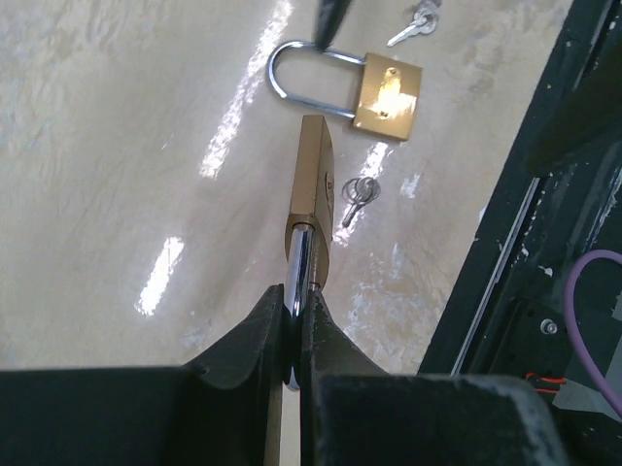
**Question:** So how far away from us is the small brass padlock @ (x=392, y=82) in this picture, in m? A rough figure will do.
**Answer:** It's about 0.28 m away.

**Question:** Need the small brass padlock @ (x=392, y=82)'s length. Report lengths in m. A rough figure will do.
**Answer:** It's 0.11 m long.

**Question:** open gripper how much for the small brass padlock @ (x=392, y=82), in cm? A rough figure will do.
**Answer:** My estimate is 5 cm.

